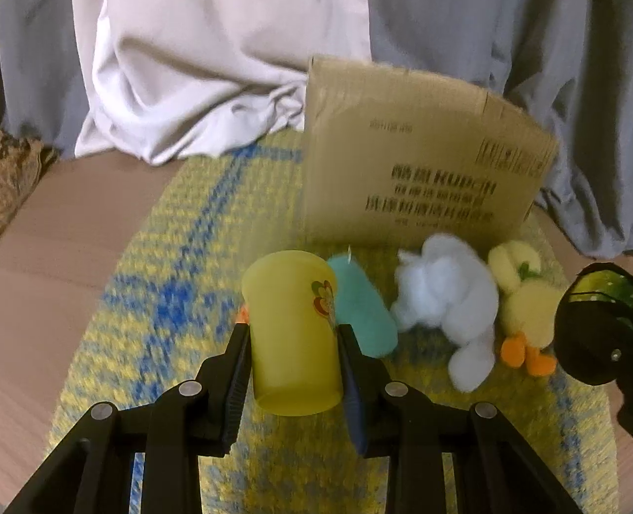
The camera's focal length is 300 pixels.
In the depth comparison of the yellow duck at [525, 301] and the spot at [65, 214], the closer one is the yellow duck at [525, 301].
The Euclidean distance from the yellow cup at [291, 333] to the white plush at [449, 303] measures 14.8 cm.
The 3D distance between the spot at [340, 246] and the yellow duck at [525, 301] comes to 18.0 cm.
Weighing the white plush at [449, 303] against the woven mat at [178, 296] for camera distance, the nearer is the white plush.
Ranking the teal plush at [362, 311] and the cardboard box at [419, 167] by depth, the farther comes out as the cardboard box.
The z-distance from the camera to the yellow cup at [291, 333] is 9.9 cm.
The estimated depth of the spot at [57, 119] from the camera is 42.0 cm.
